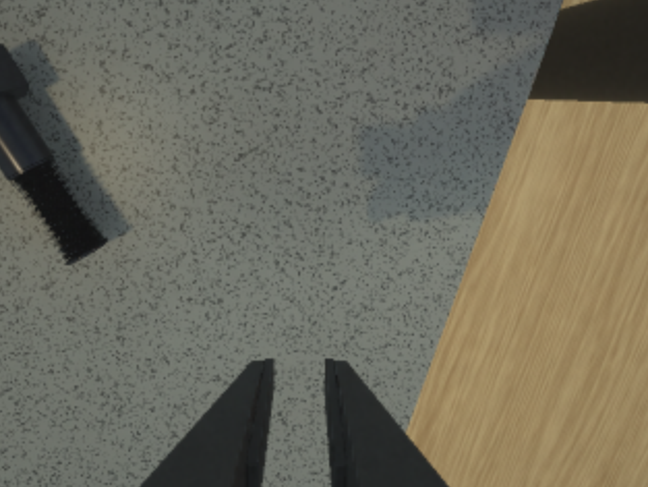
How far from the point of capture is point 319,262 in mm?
244

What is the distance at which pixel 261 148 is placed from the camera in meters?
0.225

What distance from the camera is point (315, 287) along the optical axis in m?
0.248

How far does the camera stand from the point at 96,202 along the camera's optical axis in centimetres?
22.4

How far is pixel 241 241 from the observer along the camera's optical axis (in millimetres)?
237

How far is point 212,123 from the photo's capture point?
219mm

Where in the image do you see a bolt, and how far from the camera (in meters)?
(9, 137), 0.189 meters

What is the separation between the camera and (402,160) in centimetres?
23.3

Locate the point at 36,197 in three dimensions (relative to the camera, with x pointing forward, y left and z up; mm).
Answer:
(199, 116, 20)

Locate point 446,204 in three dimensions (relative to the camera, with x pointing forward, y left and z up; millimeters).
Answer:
(242, -58, 21)

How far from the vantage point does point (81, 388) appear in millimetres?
250
